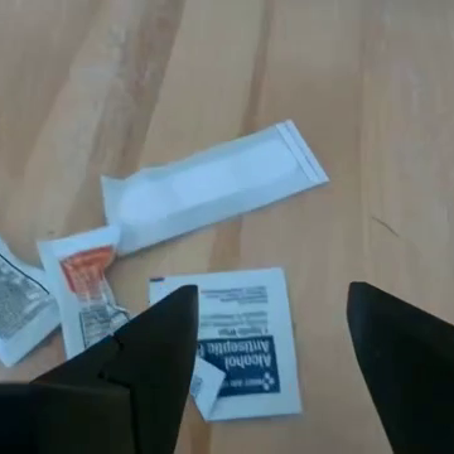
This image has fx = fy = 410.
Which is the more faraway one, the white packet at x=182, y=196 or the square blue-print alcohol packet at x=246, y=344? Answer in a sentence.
The white packet is farther.
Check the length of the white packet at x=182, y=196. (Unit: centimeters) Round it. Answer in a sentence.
It's about 9 cm long.
